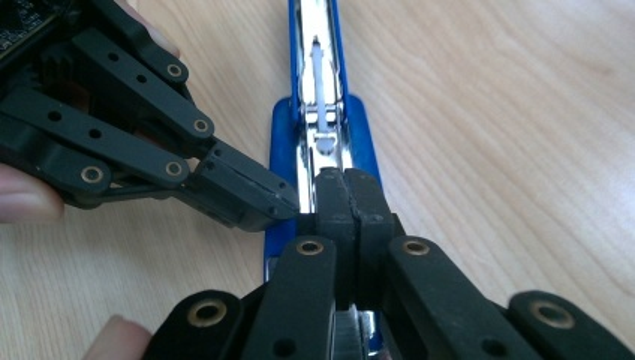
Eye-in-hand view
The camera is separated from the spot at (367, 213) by 78 mm.
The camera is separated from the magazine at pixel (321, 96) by 144 mm.
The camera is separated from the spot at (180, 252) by 148 mm.
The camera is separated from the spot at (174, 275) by 144 mm.
